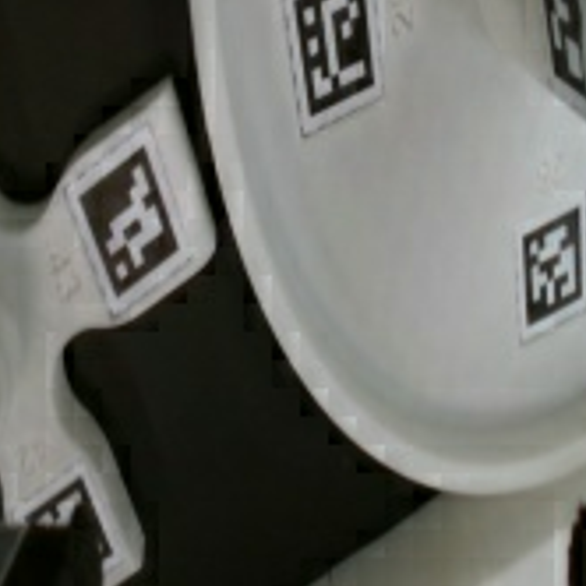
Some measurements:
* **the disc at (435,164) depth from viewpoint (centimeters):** 17.4
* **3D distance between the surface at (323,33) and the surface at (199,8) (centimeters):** 3.7
